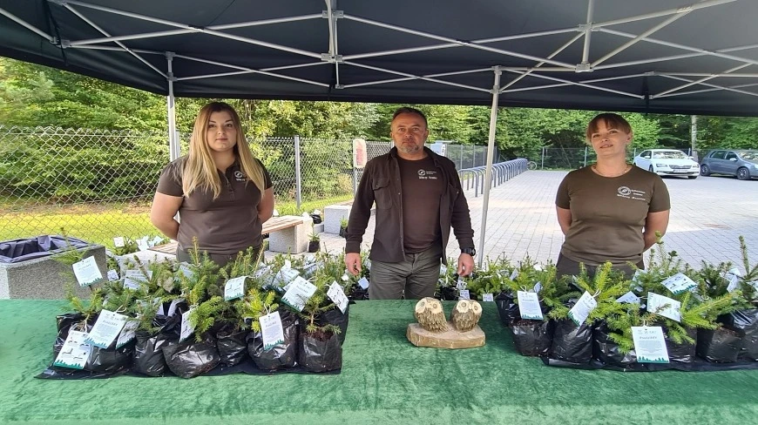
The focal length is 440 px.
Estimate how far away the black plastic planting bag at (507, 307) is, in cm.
168.1
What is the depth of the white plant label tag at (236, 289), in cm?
134.0
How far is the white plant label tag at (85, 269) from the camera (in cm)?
139.9
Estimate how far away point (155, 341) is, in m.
1.288
